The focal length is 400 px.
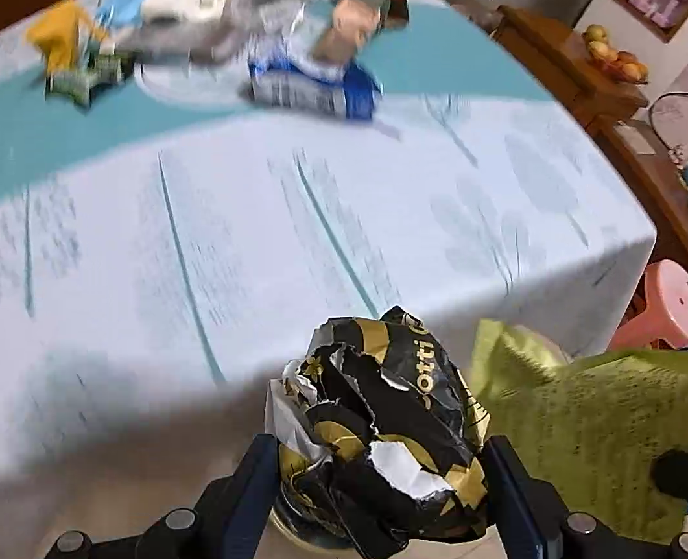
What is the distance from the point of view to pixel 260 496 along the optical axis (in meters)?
0.08

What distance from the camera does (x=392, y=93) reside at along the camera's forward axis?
309mm

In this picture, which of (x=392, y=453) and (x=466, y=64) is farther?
(x=466, y=64)

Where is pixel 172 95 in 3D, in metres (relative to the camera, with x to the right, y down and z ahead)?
(-0.137, -0.151, 0.274)

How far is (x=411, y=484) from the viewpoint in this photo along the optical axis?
0.272 feet

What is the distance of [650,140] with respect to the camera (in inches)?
43.37

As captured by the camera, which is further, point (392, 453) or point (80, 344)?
point (80, 344)

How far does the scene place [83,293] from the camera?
0.613 ft

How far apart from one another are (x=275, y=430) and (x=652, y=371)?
147 mm

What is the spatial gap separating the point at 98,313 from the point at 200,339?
6.2cm

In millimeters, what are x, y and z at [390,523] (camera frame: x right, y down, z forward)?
(11, 58, 82)

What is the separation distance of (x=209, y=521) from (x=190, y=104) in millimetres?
288

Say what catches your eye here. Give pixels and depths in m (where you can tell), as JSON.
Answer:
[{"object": "round bin", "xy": [307, 530]}, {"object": "blue-and-white packet", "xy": [313, 89], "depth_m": 0.256}, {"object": "yellow wrapper", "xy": [57, 30]}, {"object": "table", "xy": [261, 241], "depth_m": 0.217}]

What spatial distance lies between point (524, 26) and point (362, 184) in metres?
1.30

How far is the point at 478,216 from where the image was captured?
0.25 m

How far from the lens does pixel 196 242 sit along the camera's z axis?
0.694 feet

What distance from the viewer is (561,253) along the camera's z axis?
0.25 m

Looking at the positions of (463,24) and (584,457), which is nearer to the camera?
(584,457)
